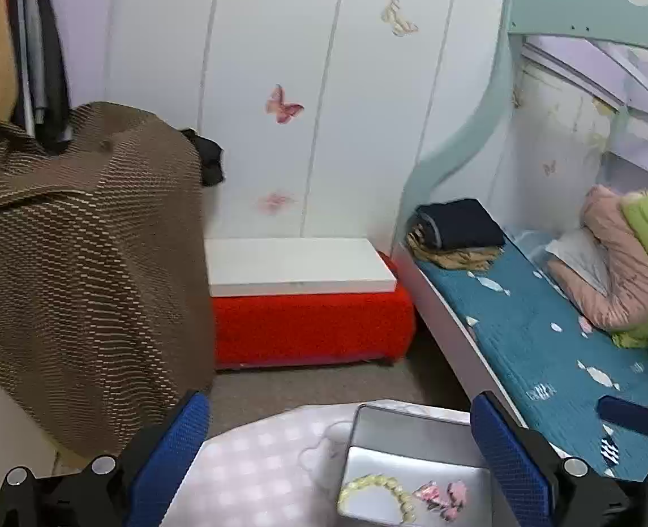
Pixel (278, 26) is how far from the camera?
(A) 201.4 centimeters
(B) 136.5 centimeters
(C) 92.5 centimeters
C
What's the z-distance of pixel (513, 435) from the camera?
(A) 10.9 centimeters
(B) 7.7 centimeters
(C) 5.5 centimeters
B
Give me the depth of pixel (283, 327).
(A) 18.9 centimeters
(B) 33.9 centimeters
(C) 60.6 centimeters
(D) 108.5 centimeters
D
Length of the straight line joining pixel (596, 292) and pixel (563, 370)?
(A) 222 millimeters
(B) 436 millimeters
B
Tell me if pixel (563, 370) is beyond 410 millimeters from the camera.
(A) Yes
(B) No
A
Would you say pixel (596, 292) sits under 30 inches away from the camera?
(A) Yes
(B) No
B
